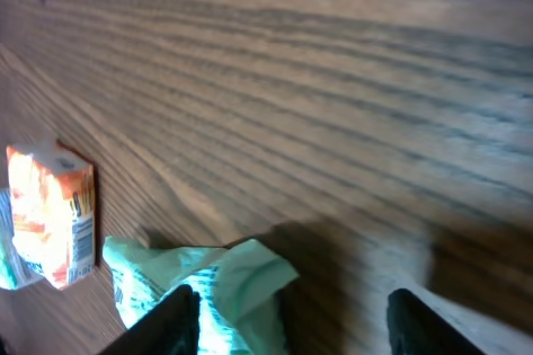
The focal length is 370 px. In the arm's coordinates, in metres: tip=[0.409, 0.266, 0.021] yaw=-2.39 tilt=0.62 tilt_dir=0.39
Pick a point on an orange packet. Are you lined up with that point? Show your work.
Orange packet: pixel (50, 172)
Where the gripper would land if it went straight down: (351, 265)
Error right in the image ≈ -0.166 m
Error up in the image ≈ 0.011 m
Image right, in the arm's axes = (cos(yaw), sin(yaw)) = (cos(-2.39), sin(-2.39)) = (-0.731, -0.683)
Image up, in the arm's axes = (-sin(yaw), cos(yaw)) = (0.683, -0.731)
Move = error right × image right + error up × image up = -0.166 × (-0.731, -0.683) + 0.011 × (0.683, -0.731) = (0.129, 0.105) m
New position = tip + move = (0.409, 0.266) + (0.129, 0.105) = (0.538, 0.371) m
Distance to move = √(0.129² + 0.105²) = 0.166 m
Lined up (within 0.02 m)? 0.166 ≥ 0.02, so no
